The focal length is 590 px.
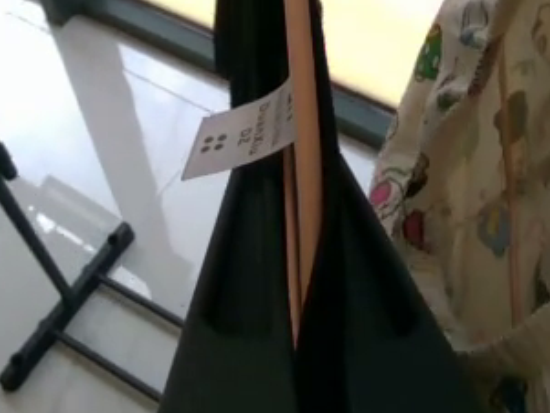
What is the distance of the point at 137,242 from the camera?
94.3 cm

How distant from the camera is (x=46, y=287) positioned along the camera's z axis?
0.91 meters

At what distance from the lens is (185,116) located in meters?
1.05

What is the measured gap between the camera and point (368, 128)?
3.411 ft
